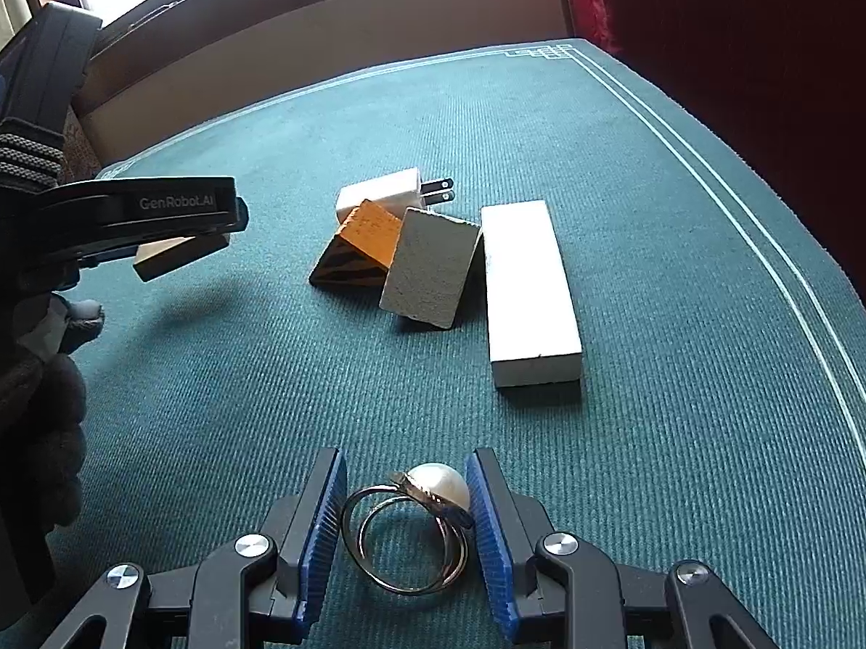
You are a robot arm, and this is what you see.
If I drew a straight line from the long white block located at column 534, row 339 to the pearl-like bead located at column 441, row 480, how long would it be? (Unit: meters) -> That's roughly 0.056 m.
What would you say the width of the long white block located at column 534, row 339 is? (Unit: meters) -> I'd put it at 0.029 m.
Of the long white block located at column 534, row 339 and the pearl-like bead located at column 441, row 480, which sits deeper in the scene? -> It's the long white block.
